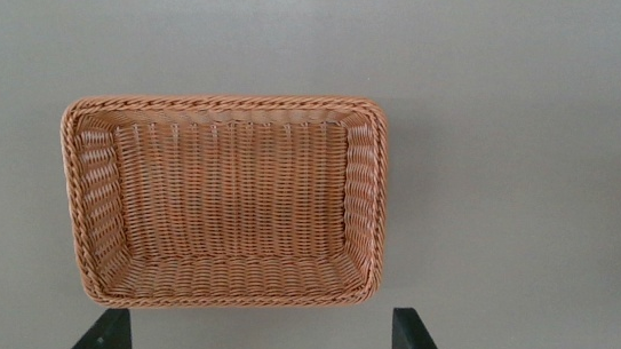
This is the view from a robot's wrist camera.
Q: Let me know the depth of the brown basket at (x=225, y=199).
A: 54.2 cm.
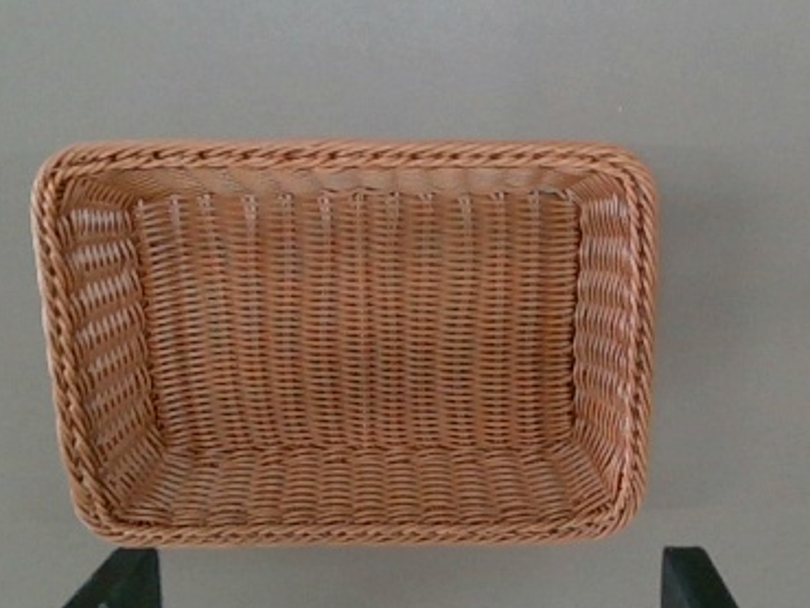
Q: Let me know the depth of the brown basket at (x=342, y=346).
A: 54.2 cm.
